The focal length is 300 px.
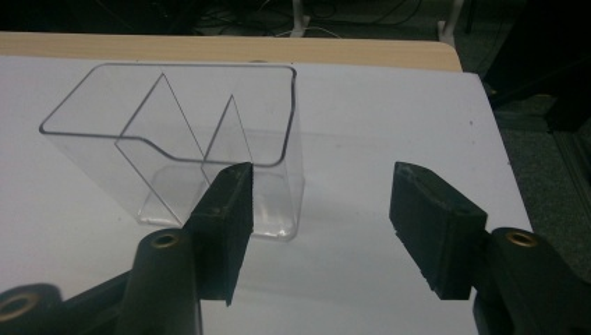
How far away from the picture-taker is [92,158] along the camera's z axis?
0.168 m

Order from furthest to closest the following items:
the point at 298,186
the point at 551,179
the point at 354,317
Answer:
1. the point at 551,179
2. the point at 298,186
3. the point at 354,317

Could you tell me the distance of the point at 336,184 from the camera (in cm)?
24.6

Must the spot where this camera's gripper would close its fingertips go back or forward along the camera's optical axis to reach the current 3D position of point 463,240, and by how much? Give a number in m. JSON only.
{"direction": "back", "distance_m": 0.043}

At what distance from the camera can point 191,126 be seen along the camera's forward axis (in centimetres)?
22.9

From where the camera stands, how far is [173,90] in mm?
201

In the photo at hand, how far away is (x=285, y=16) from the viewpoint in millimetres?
1806

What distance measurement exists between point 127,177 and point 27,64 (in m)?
0.372

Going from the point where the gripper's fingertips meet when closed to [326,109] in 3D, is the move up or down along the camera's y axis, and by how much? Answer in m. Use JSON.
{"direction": "up", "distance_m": 0.064}

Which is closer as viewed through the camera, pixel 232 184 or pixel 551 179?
pixel 232 184

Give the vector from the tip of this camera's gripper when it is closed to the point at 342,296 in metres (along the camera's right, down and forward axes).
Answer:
(0.021, 0.076, 0.081)

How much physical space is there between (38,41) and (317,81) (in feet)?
1.585

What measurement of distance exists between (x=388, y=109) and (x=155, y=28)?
5.343 ft

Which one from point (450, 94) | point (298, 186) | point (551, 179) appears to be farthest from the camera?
point (551, 179)

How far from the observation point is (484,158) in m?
0.251

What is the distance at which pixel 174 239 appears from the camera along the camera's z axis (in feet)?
0.221

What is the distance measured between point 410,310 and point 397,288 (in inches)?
0.57

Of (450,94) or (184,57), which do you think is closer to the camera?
(450,94)

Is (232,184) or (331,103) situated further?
(331,103)

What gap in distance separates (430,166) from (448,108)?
0.254ft

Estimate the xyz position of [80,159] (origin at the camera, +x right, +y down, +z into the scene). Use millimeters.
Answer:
(-123, -4, 173)

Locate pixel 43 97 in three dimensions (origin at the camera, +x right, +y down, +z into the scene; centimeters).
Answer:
(-29.8, -8.3, 35.7)

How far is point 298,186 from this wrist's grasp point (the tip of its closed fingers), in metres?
0.107

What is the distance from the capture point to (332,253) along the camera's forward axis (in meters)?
0.212

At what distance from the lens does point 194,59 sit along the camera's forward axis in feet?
1.375

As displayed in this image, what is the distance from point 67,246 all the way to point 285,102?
0.199 m

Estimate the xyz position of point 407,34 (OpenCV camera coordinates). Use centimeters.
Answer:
(60.1, -70.7, 160.6)
